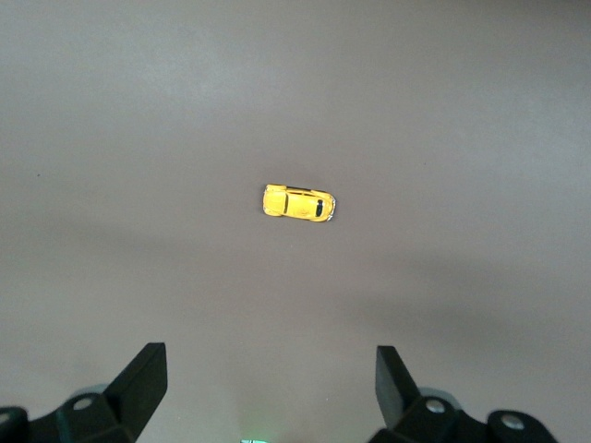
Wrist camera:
[request] The surface at (463, 395) and the surface at (283, 32): distance, in cm? A rough figure will do. Reply in plain English.
[reply] The 3D distance between the surface at (463, 395) and the surface at (283, 32) comes to 65 centimeters.
[request] Now find how far the surface at (326, 300) is from the surface at (307, 197). (in cm) A rough figure will do. Reply in plain English.
[reply] The vector from the surface at (307, 197) to the surface at (326, 300) has a length of 18 centimeters.
[request] At what distance from the camera does the surface at (463, 395) appear, in cm? A rough figure will do. Reply in plain English.
[reply] As far as I can tell, the surface at (463, 395) is 61 centimeters from the camera.
[request] From where the camera sits, does the surface at (78, 358) lie nearer than the surface at (307, 197)? Return a boolean.
[reply] False
[request] So how far is the surface at (78, 358) from the surface at (116, 318), in cm? A rough figure will do. Reply in plain English.
[reply] As the crow flies, the surface at (78, 358) to the surface at (116, 318) is 12 centimeters.
